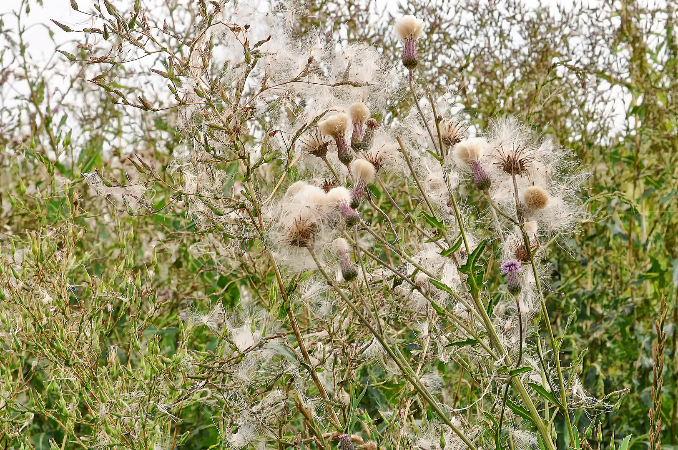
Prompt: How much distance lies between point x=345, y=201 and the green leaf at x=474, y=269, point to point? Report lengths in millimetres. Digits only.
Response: 74

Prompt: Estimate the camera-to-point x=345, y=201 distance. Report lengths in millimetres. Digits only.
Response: 431

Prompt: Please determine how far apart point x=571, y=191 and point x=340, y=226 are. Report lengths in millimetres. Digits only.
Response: 154

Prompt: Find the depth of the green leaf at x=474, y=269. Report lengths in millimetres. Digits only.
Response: 426

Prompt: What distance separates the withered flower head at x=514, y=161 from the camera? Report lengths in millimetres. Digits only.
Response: 456

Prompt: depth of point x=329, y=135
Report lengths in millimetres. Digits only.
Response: 478

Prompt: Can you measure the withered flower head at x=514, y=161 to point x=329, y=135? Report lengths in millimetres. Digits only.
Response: 105

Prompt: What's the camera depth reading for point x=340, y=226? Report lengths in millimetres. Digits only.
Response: 436

